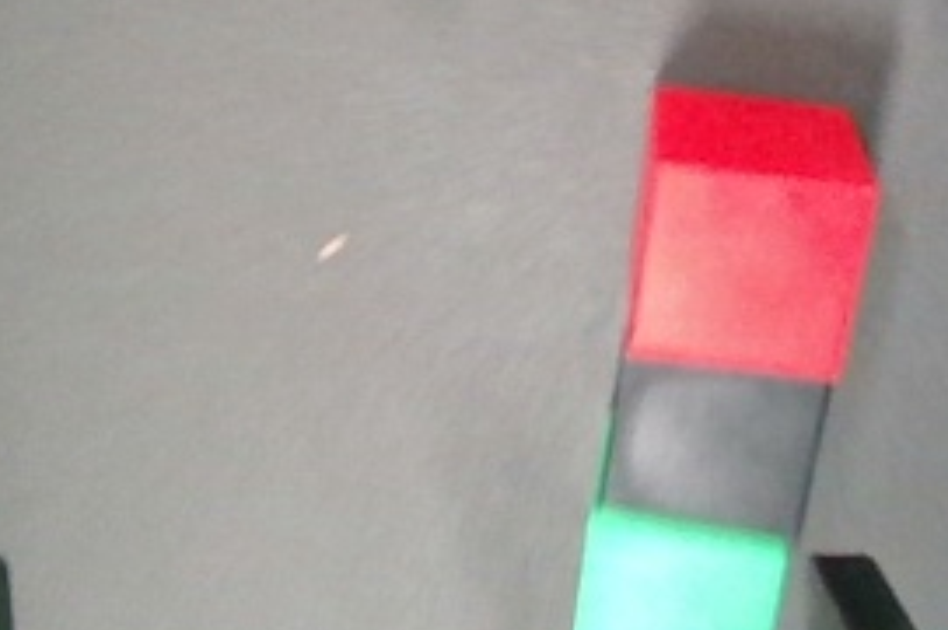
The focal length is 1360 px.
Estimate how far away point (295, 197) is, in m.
0.258
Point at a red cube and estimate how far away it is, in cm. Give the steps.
Position in the image: (753, 236)
Edge pixels: (737, 368), (770, 101)
Span in pixels = √((770 - 737)² + (368 - 101)²) = 269 px
Real span ≈ 4.6 cm
Distance from the camera = focal length × real span / span in pixels = 1360 × 4.6 / 269 = 23.3 cm
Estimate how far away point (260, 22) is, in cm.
24.8
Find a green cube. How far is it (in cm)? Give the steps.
Position in the image: (676, 593)
Edge pixels: (580, 591), (773, 624)
Span in pixels = √((773 - 580)² + (624 - 591)²) = 196 px
Real span ≈ 3.5 cm
Distance from the camera = focal length × real span / span in pixels = 1360 × 3.5 / 196 = 24.3 cm
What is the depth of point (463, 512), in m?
0.275
